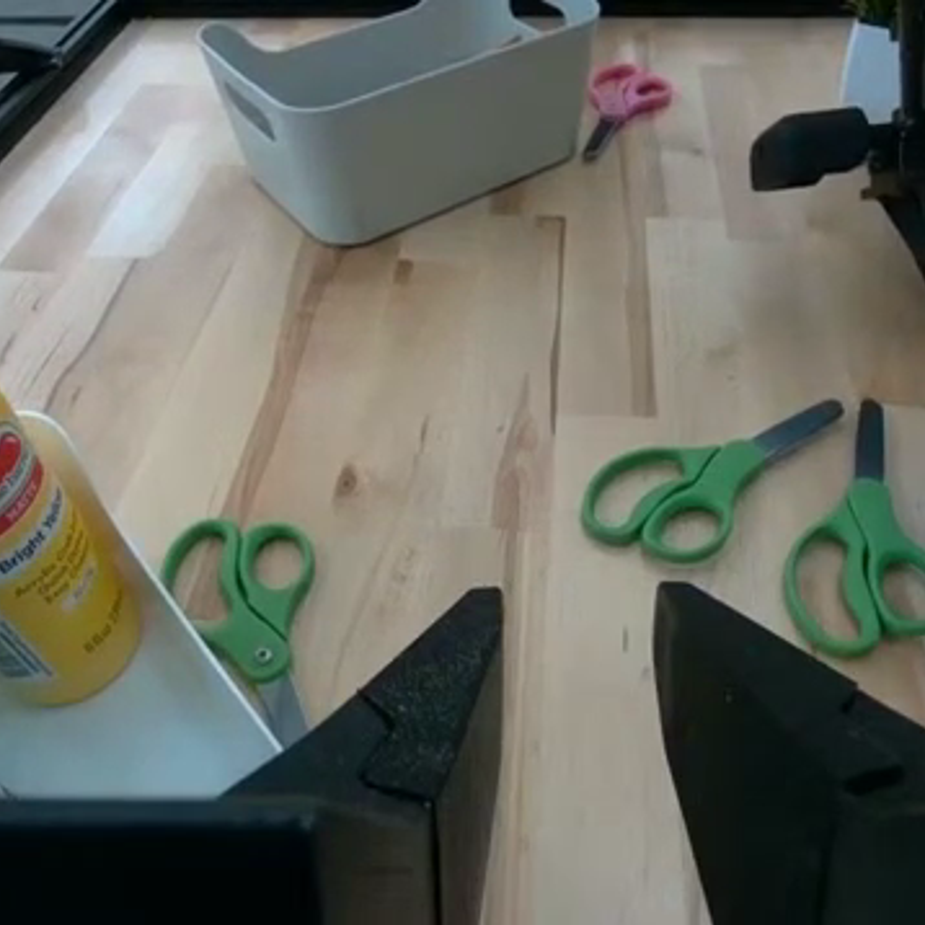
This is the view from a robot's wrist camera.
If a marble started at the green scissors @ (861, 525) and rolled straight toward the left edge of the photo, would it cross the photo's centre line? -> yes
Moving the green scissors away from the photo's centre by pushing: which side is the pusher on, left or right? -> left
